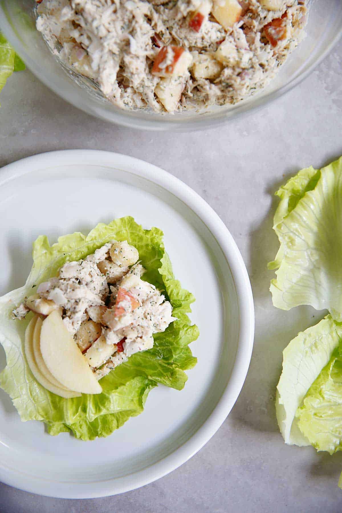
Q: need width of the apple slice seen at (65, 356)
[cm]
A: 2.6 centimeters
